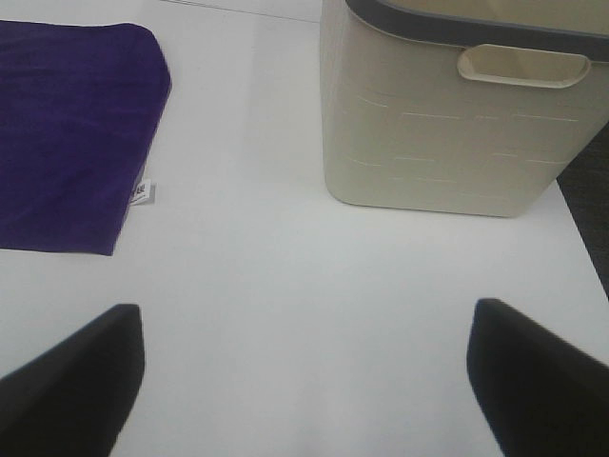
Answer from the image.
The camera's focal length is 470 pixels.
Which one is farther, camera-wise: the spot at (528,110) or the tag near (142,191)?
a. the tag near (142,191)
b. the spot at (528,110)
a.
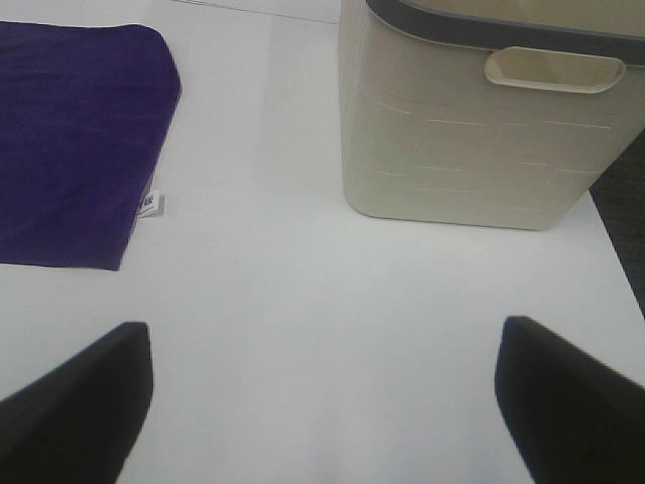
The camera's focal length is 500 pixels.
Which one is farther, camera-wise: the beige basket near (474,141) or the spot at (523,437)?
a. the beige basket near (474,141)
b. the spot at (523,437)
a.
